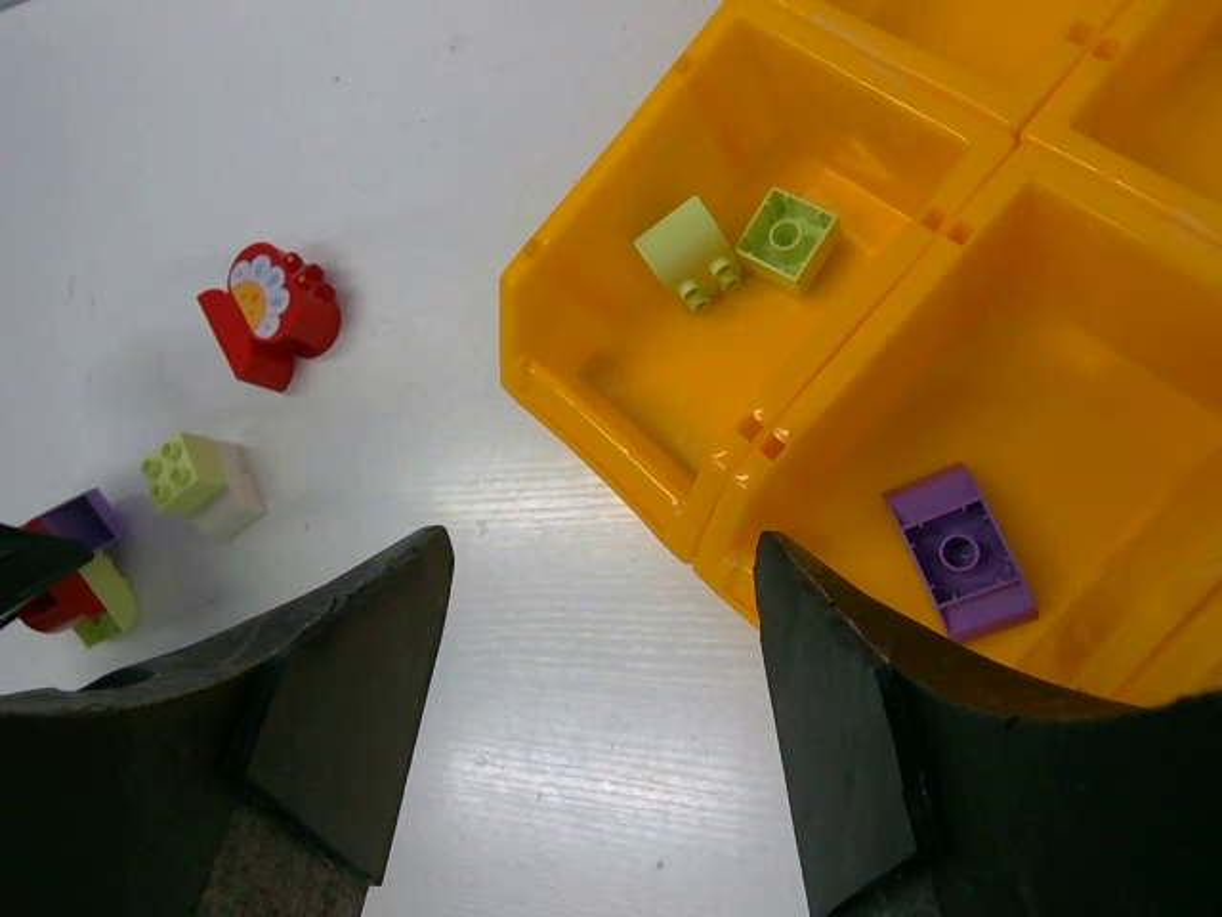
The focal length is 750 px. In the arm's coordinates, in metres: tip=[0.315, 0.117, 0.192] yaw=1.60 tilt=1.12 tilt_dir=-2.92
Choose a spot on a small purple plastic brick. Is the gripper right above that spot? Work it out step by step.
Small purple plastic brick: at (974, 577)
Going straight down, the gripper lands at: (776, 582)
Error right in the picture: about 0.074 m
Error up in the picture: about -0.001 m
Picture right, in the arm's axes = (cos(yaw), sin(yaw)) = (cos(1.60), sin(1.60)) = (-0.029, 1.000)
Picture up, in the arm's axes = (-sin(yaw), cos(yaw)) = (-1.000, -0.029)
Move = error right * picture right + error up * picture up = 0.074 * (-0.029, 1.000) + (-0.001) * (-1.000, -0.029) = (-0.001, 0.074) m
Target = tip + move = (0.315, 0.117) + (-0.001, 0.074) = (0.314, 0.191) m
Length of the move = sqrt((-0.001)^2 + 0.074^2) = 0.074 m
Lined up (within 0.02 m)? 0.074 >= 0.02, so no
